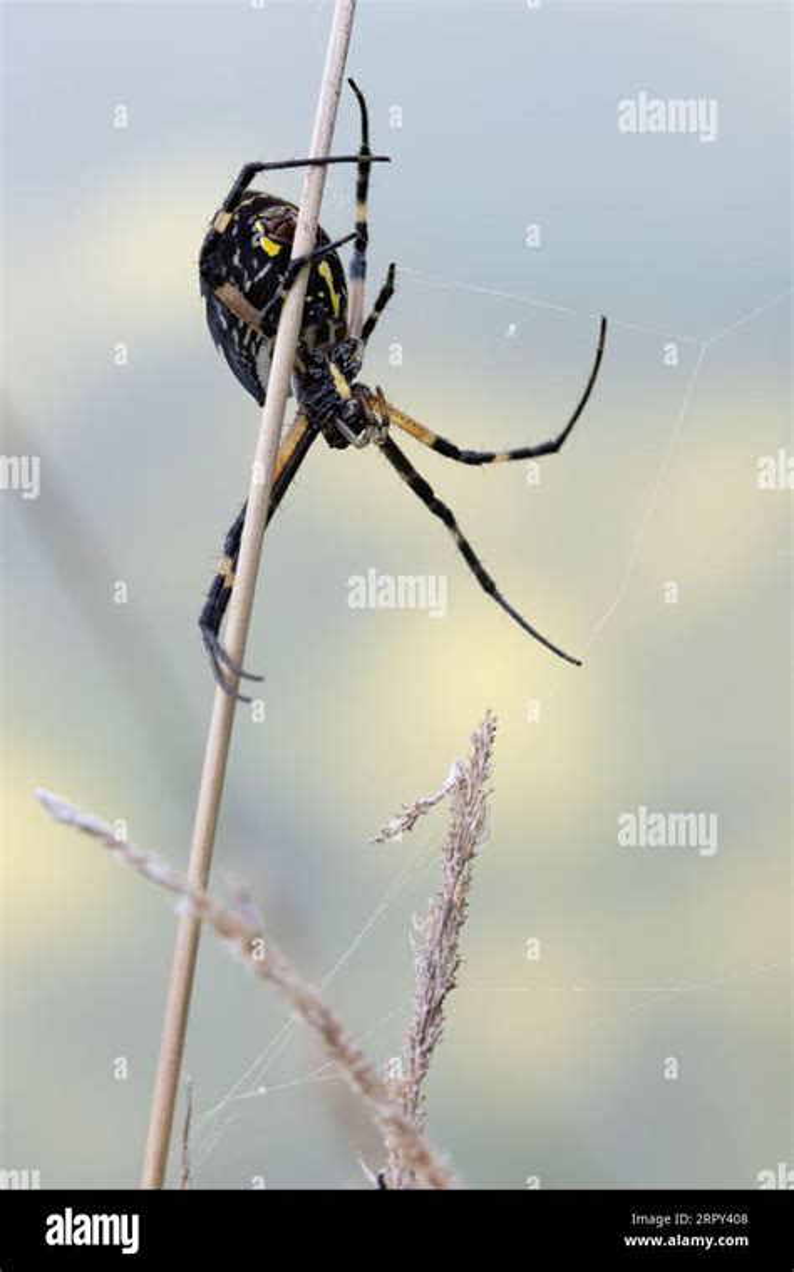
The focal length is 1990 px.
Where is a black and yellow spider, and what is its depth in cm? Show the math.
Location: (320, 362)
Endpoints: (255, 166), (556, 653)
Apparent size = √((556 - 255)² + (653 - 166)²) = 573 px
True size ≈ 5.0 cm
Distance = focal length · true size / apparent size = 1990 · 5.0 / 573 = 17.4 cm
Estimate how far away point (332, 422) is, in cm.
17.7
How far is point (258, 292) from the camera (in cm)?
16.5
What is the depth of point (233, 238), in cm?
16.5
